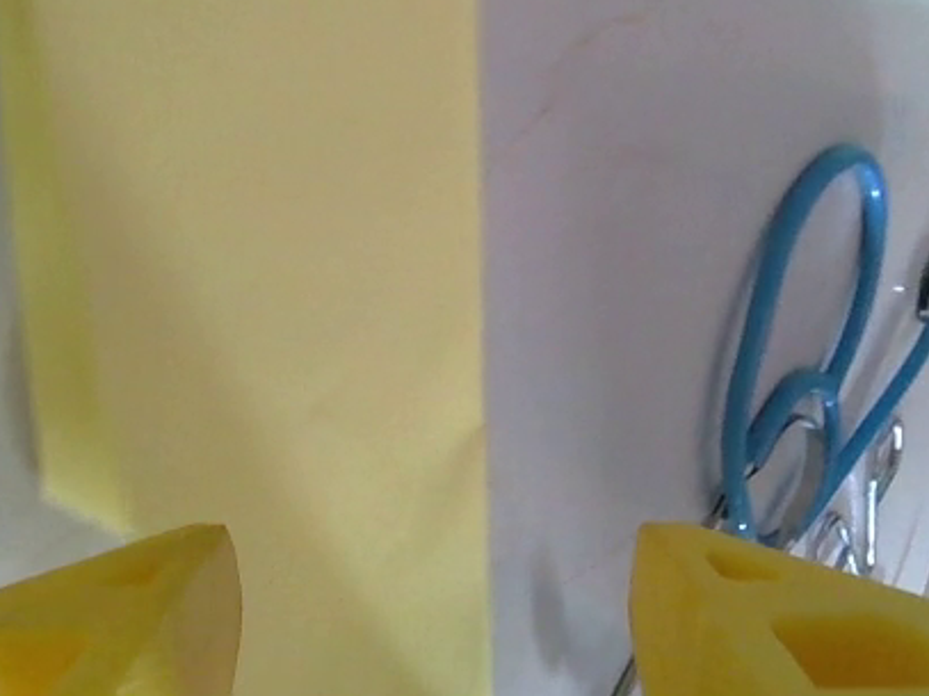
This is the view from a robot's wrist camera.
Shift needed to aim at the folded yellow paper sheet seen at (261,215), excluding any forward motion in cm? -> 3.1 left; 0.4 up
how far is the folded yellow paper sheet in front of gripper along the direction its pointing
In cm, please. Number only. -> 8.0
